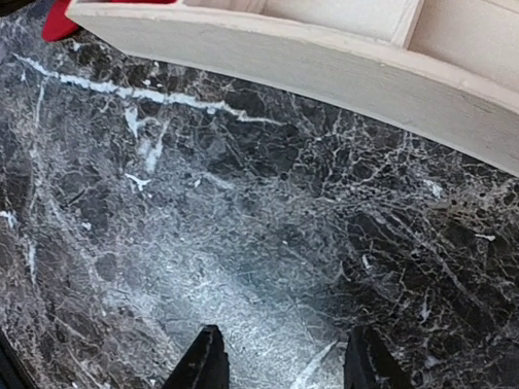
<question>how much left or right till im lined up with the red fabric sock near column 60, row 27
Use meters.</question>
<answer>left by 0.174 meters</answer>
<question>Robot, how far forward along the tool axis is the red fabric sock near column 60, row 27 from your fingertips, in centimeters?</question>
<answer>roughly 19.8 centimeters</answer>
